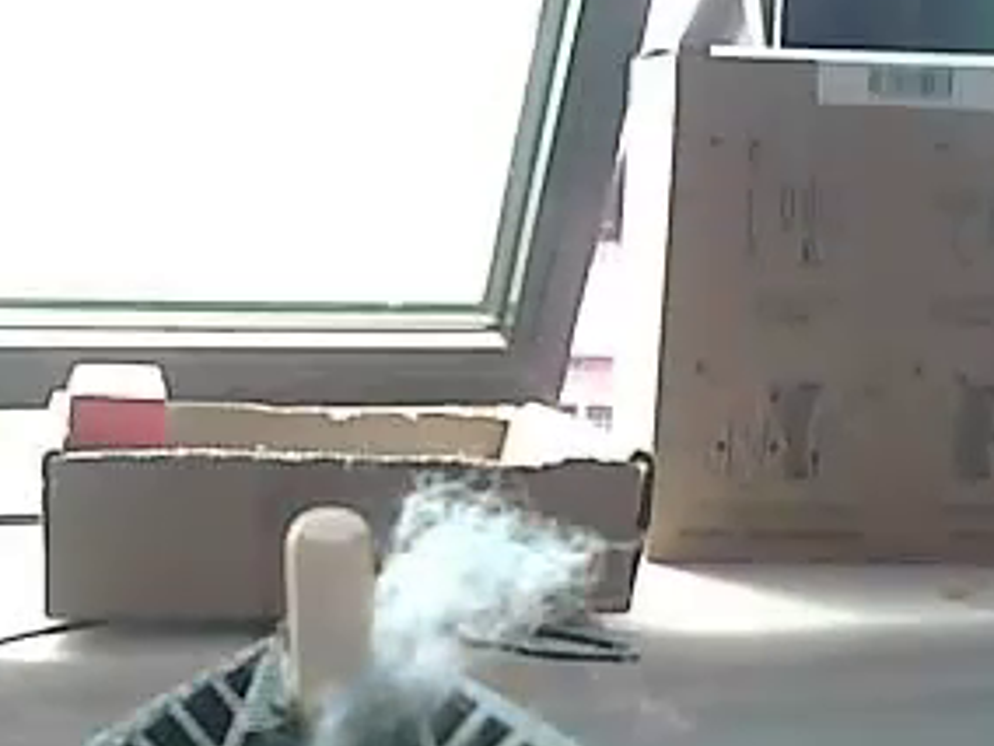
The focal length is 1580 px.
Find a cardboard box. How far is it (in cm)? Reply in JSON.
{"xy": [887, 250], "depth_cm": 55.0}
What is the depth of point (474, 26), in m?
0.79
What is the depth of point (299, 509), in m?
0.45
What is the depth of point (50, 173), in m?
0.78
